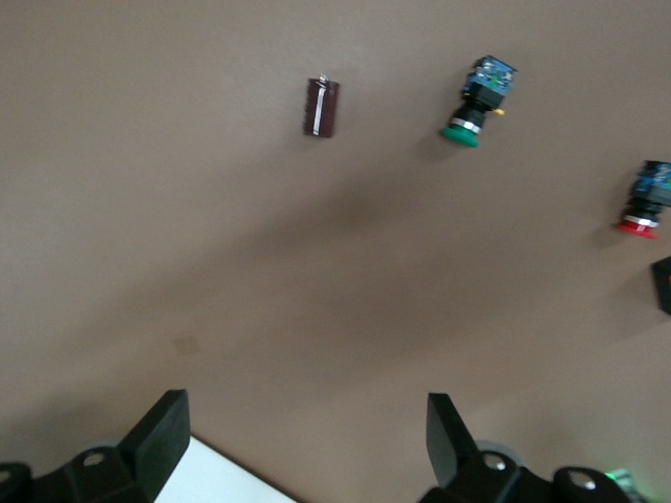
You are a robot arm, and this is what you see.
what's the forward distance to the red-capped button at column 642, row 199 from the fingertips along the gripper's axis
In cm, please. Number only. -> 27.5
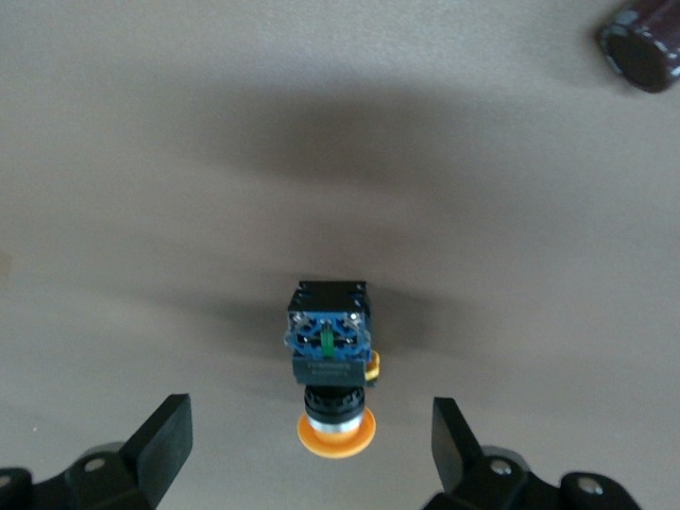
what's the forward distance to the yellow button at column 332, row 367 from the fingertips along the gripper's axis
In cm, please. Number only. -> 1.7
